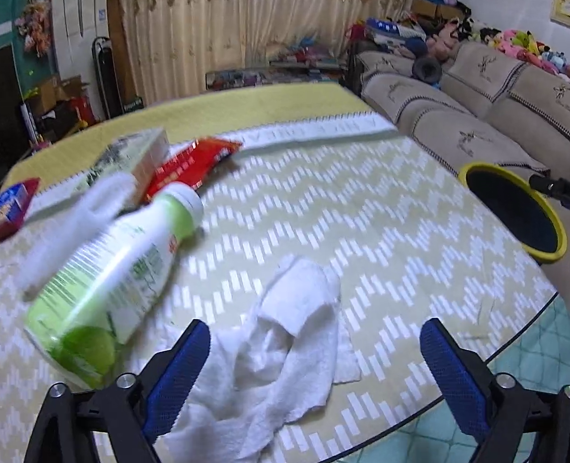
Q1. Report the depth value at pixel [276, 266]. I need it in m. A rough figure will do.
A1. Estimated at 0.20 meters.

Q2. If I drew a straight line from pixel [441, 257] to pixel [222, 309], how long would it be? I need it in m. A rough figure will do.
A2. They're about 0.17 meters apart.

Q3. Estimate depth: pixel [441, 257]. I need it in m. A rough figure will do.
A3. The camera is 0.20 meters from pixel [441, 257].

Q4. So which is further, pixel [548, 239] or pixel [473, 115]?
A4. That would be pixel [473, 115].

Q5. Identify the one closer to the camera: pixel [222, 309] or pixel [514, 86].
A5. Closer: pixel [222, 309]

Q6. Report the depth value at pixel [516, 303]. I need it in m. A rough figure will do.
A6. Maybe 0.16 meters.

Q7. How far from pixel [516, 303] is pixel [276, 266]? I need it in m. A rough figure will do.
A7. About 0.21 meters apart.

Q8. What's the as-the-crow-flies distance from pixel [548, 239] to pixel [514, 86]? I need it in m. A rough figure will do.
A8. About 1.55 meters apart.

